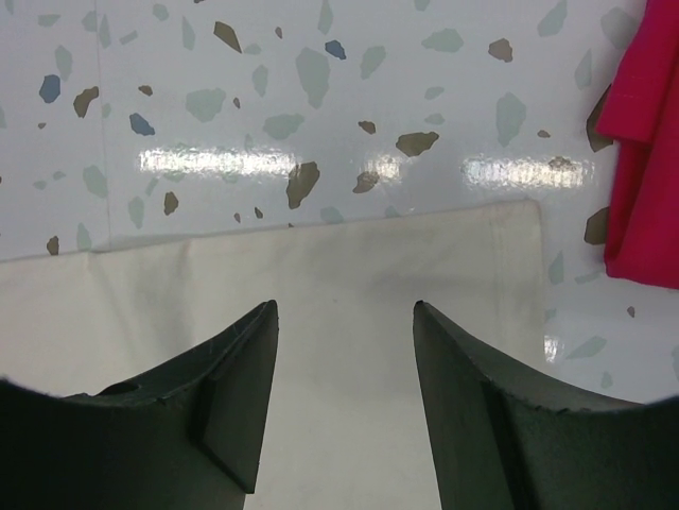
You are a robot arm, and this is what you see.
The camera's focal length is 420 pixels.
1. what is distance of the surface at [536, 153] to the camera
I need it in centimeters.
It's about 18.4 centimeters away.
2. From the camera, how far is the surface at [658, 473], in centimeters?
It's 3.7 centimeters away.
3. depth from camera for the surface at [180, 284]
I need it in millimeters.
Somewhere near 229 millimeters.
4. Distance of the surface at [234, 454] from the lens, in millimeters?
It's 93 millimeters away.
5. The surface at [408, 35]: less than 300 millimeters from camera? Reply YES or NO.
YES.
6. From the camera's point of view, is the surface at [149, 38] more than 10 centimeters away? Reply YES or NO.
YES.
